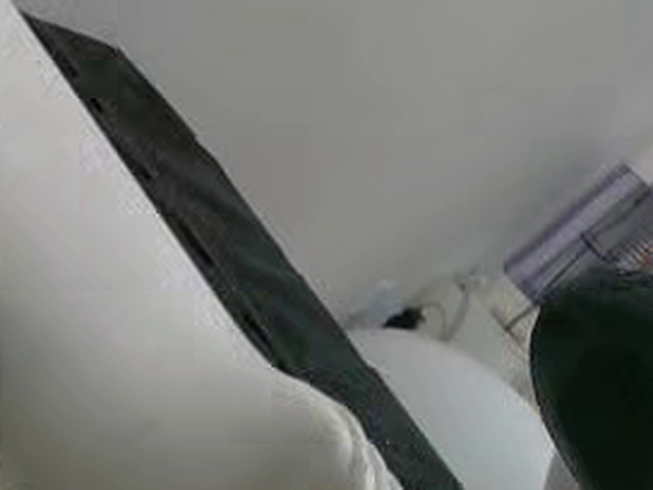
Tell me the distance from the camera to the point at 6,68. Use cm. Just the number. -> 10.0
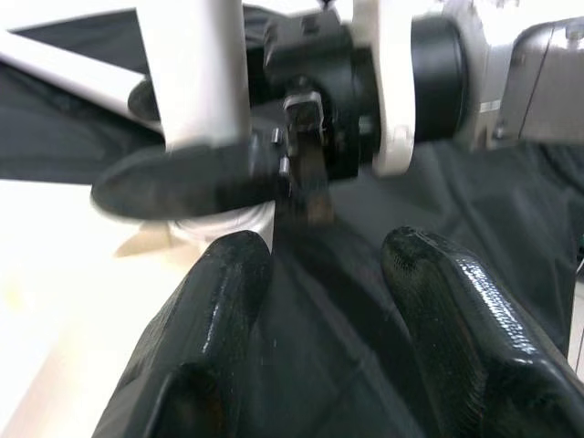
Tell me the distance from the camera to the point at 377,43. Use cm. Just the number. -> 11.0
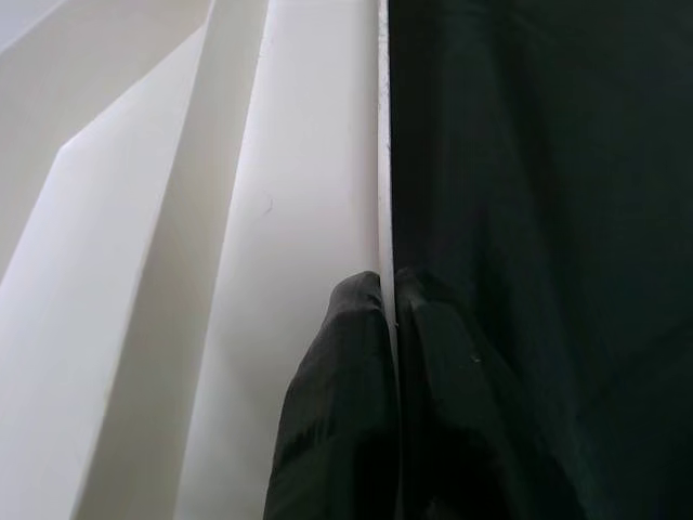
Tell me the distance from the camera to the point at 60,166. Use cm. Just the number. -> 22.9
